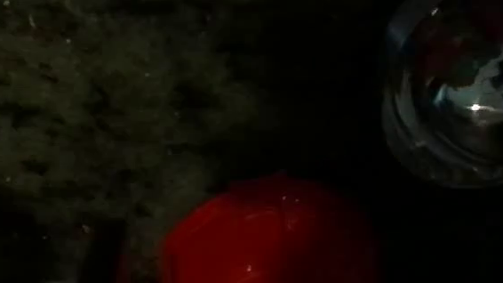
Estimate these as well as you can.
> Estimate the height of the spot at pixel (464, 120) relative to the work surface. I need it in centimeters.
4.4
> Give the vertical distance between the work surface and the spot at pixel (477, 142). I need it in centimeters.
5.3
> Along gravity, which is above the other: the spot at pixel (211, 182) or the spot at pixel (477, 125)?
spot at pixel (477, 125)
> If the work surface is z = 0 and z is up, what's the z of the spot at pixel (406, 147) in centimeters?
6.1
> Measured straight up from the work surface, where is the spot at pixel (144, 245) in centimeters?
0.0
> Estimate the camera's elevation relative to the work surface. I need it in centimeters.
30.0
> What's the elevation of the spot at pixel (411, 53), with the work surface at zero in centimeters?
5.0
